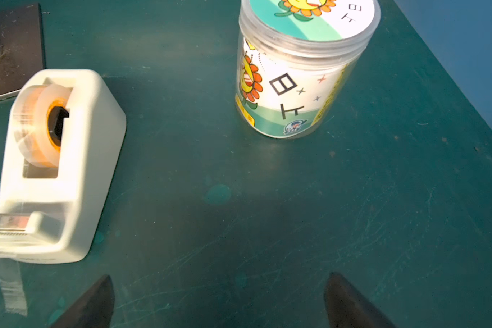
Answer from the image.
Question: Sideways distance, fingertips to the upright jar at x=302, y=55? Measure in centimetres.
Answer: 5.5 centimetres to the right

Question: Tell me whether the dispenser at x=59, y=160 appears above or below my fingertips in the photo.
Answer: above

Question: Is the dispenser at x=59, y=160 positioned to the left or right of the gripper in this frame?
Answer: left

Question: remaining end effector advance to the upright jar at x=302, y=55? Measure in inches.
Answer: about 4.0 inches

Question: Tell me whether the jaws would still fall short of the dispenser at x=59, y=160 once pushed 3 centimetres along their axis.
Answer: yes

